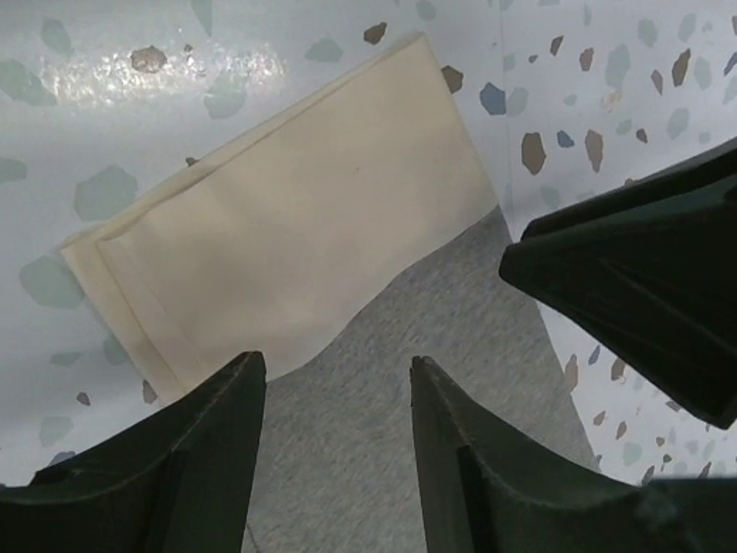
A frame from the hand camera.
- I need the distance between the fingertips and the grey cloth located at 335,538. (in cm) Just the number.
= 12
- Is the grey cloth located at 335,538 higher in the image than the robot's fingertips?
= no
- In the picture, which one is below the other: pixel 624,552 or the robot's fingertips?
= pixel 624,552
